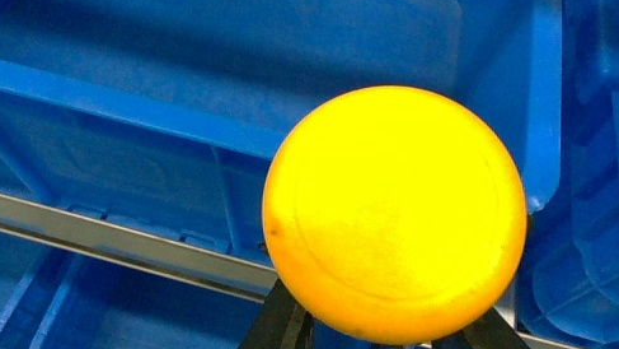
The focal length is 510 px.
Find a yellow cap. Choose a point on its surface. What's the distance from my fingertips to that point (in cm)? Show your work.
Where the fingertips would meet: at (369, 274), depth ≈ 10.1 cm
Yellow cap: at (395, 215), depth ≈ 7.0 cm
Ahead = object depth - fingertip depth = 7.0 - 10.1 = -3.1 cm
Right of the fingertips ≈ 0.1 cm
Down from the fingertips ≈ -1.5 cm
Distance = sqrt(ahead^2 + right^2 + down^2) = sqrt((-3.1)^2 + 0.1^2 + (-1.5)^2) = 3.4 cm
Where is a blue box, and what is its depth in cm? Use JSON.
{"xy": [135, 9], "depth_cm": 46.1}
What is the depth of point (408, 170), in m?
0.072
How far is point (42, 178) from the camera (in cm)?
31.8
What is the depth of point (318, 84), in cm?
43.6
